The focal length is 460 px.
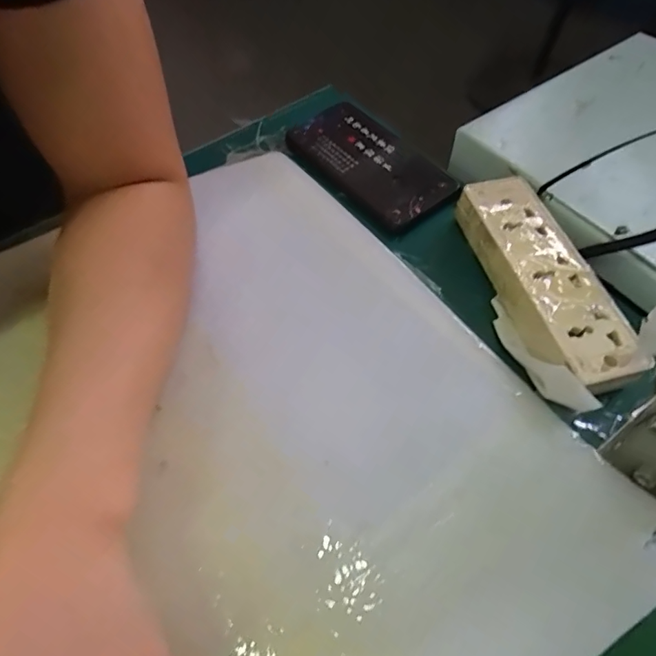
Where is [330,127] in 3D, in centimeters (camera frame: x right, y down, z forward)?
(0.2, -18.5, 42.3)

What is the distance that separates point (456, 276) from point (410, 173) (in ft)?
0.333

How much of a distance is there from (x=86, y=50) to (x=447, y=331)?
10.32 inches

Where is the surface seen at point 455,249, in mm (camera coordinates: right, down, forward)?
(102, -62, 364)

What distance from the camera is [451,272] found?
35.7 cm

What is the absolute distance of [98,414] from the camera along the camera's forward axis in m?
0.242

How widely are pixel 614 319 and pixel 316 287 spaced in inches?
7.67

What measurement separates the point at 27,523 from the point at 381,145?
367 mm

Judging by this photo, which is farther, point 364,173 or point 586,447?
point 364,173

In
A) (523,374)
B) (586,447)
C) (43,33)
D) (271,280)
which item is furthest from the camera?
(271,280)

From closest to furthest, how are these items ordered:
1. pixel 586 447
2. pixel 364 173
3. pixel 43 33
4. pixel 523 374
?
pixel 43 33 < pixel 586 447 < pixel 523 374 < pixel 364 173

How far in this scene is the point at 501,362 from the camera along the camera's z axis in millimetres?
297

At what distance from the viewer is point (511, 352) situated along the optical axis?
11.85 inches

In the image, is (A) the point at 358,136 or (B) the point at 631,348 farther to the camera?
(A) the point at 358,136

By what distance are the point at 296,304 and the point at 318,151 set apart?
0.510 feet

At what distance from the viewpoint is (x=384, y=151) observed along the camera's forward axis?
0.400 meters

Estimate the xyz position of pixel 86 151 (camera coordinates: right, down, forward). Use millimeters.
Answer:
(-138, -101, 262)

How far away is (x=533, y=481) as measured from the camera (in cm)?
26.2

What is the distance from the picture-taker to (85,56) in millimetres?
236

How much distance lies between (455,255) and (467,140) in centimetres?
10.2

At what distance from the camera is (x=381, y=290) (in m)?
0.328

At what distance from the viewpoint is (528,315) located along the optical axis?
297 mm

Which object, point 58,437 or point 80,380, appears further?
point 80,380
